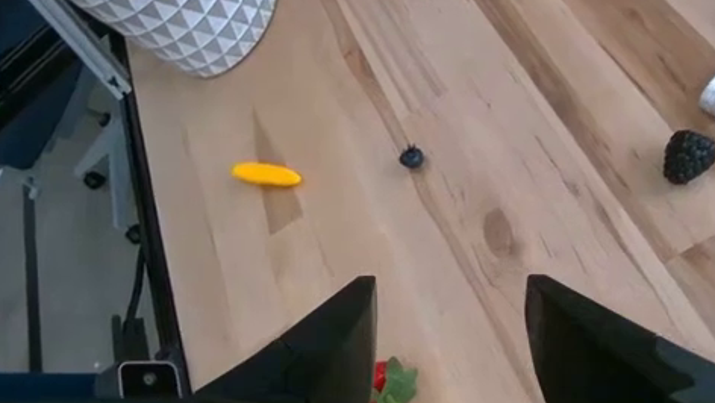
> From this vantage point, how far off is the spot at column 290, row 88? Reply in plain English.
The spot at column 290, row 88 is at a depth of 40.7 cm.
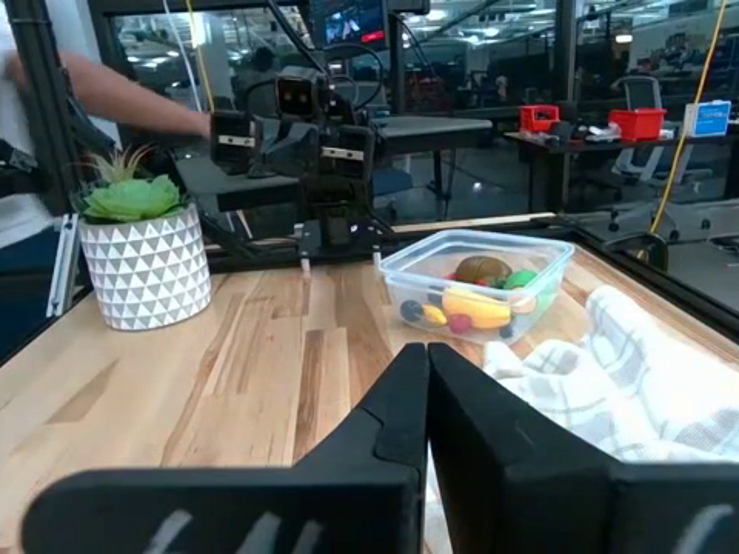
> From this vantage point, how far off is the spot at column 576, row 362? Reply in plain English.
The spot at column 576, row 362 is at a depth of 35.6 cm.
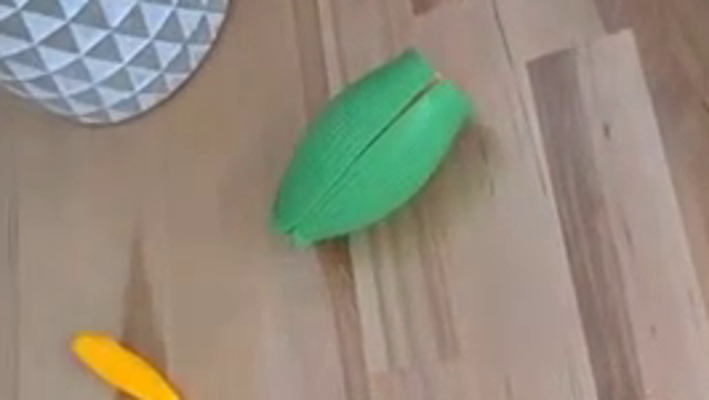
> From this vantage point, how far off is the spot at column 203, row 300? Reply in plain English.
The spot at column 203, row 300 is at a depth of 38.5 cm.
